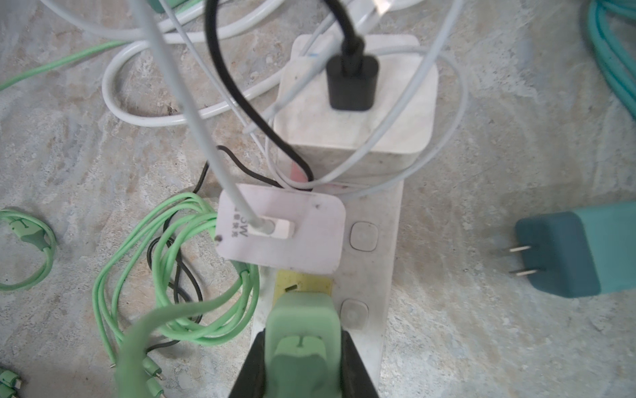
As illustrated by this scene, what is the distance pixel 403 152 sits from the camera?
0.078m

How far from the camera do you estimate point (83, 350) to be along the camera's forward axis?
17.5 centimetres

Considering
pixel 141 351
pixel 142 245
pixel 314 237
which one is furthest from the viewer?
pixel 142 245

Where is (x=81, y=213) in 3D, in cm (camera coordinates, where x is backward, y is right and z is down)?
(-19.1, -21.2, 1.1)

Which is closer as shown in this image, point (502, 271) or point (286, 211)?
point (286, 211)

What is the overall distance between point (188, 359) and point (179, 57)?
23.4 centimetres

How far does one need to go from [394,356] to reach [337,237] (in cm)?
11.6

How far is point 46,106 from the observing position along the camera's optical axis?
0.210m

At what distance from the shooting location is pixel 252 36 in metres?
0.191

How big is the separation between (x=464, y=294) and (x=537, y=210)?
0.067 metres

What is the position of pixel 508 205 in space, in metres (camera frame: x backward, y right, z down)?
(-0.154, 0.123, 0.005)

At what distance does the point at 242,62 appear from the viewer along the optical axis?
0.190 metres

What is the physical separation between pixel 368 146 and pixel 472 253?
0.126 m

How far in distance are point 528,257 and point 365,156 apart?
5.20 inches

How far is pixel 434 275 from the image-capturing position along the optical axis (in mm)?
153

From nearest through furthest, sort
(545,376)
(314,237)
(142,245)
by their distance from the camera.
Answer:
(314,237)
(545,376)
(142,245)

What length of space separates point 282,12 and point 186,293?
8.76 inches

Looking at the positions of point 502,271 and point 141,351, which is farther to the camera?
point 502,271

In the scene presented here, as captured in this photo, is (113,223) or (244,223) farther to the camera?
(113,223)

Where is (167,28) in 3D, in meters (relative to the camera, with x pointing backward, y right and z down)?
(-0.200, -0.131, -0.138)

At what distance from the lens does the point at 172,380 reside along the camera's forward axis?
16.3 cm

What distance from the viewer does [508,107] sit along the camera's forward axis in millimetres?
162

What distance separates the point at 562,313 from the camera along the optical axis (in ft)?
0.468
